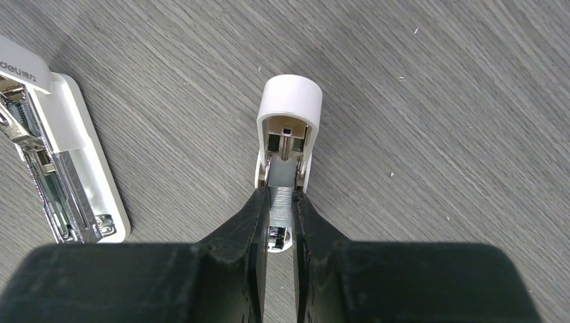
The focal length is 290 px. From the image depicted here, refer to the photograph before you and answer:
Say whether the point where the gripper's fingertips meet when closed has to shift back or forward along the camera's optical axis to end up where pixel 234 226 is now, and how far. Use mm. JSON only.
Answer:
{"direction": "back", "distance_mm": 56}

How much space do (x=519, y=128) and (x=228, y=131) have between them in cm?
16.4

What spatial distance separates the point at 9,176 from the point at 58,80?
0.077 metres

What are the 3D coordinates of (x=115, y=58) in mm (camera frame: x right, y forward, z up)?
(-96, 162, 58)

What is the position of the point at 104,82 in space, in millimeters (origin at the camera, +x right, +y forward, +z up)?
(-104, 164, 46)

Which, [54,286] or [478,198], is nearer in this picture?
[54,286]

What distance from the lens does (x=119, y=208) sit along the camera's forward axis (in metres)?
0.174

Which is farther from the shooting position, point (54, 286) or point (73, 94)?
point (73, 94)

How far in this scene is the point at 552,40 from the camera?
15.1 cm

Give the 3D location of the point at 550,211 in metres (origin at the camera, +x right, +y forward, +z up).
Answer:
(0.156, 0.170, -0.029)

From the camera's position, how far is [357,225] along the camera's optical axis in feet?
0.579

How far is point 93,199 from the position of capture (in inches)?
6.62

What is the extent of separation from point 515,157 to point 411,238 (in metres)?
0.074

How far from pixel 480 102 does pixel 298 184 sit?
4.34 inches

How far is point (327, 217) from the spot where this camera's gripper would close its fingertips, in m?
0.042

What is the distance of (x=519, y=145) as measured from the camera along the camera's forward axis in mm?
163

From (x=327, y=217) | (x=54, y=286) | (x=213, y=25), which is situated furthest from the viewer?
(x=327, y=217)

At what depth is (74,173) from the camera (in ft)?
0.511

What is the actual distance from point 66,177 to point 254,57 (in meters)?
0.118

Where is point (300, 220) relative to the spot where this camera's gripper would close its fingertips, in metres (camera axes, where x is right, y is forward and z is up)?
(0.008, -0.051, -0.003)

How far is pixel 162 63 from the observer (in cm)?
16.1

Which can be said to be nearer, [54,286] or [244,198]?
[54,286]

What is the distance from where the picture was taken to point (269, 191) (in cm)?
13.9

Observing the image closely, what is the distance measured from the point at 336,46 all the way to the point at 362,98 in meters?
0.032

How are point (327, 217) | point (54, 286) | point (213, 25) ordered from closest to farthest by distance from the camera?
point (54, 286) → point (213, 25) → point (327, 217)

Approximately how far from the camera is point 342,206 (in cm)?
17.5

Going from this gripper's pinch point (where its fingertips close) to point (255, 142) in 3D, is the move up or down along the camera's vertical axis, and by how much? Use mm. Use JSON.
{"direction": "up", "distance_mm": 28}
